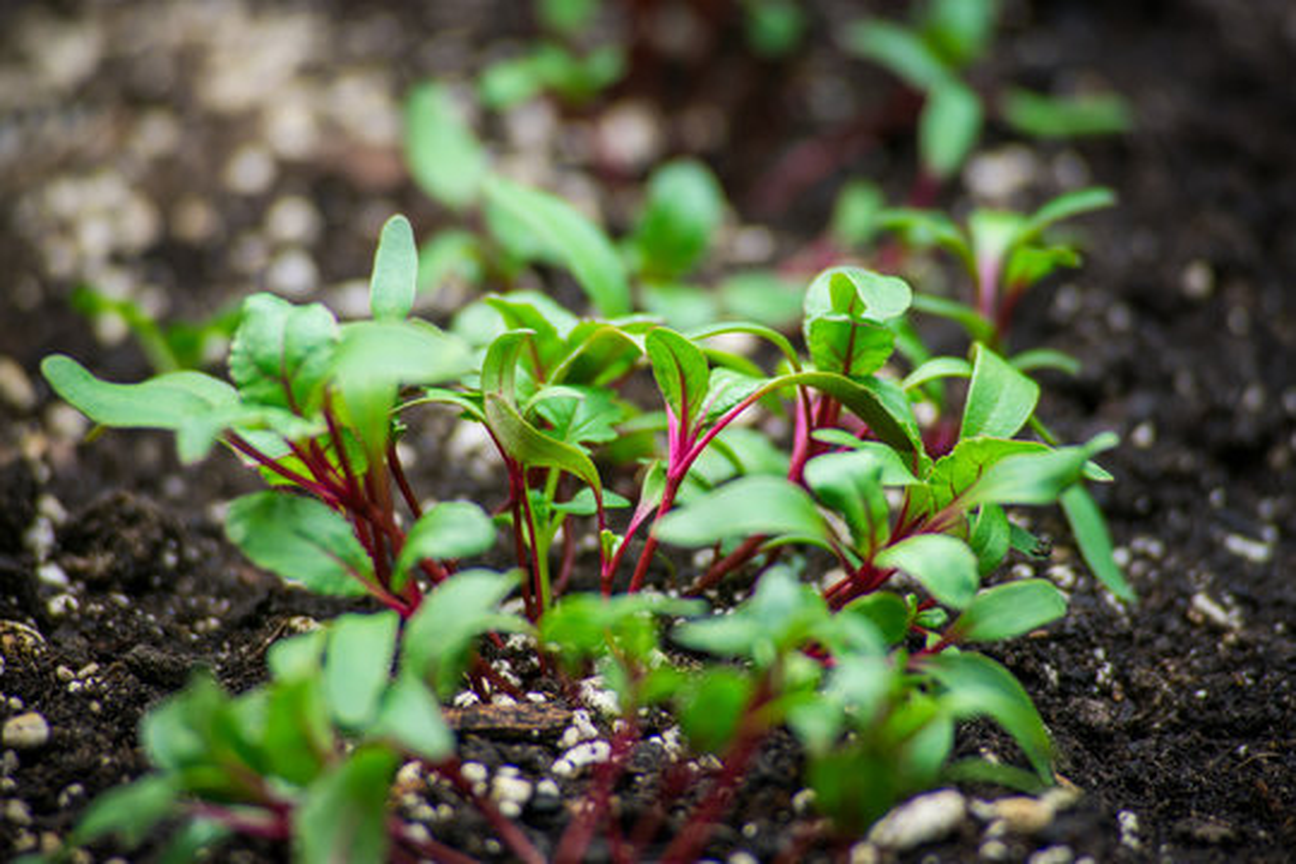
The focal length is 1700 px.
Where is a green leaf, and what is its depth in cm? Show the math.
Pixel: (138, 397)
Opposite edges: (51, 385), (231, 404)
Size in pixels = √((231 − 51)² + (404 − 385)²) = 181 px
Actual size ≈ 2.4 cm
Distance = focal length × actual size ÷ size in pixels = 1700 × 2.4 ÷ 181 = 22.5 cm
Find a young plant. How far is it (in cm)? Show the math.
Pixel: (315, 438)
Opposite edges: (56, 356), (474, 553)
Size in pixels = √((474 − 56)² + (553 − 356)²) = 462 px
Actual size ≈ 6.0 cm
Distance = focal length × actual size ÷ size in pixels = 1700 × 6.0 ÷ 462 = 22.1 cm
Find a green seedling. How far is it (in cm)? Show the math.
Pixel: (997, 258)
Opposite edges: (920, 301), (1114, 202)
Size in pixels = √((1114 − 920)² + (301 − 202)²) = 218 px
Actual size ≈ 3.8 cm
Distance = focal length × actual size ÷ size in pixels = 1700 × 3.8 ÷ 218 = 29.6 cm
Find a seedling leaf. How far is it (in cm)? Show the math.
Pixel: (567, 243)
Opposite edges: (493, 178), (630, 301)
Size in pixels = √((630 − 493)² + (301 − 178)²) = 184 px
Actual size ≈ 3.3 cm
Distance = focal length × actual size ÷ size in pixels = 1700 × 3.3 ÷ 184 = 30.5 cm
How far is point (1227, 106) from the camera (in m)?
0.400
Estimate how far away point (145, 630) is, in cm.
26.6
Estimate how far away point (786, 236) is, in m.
0.396
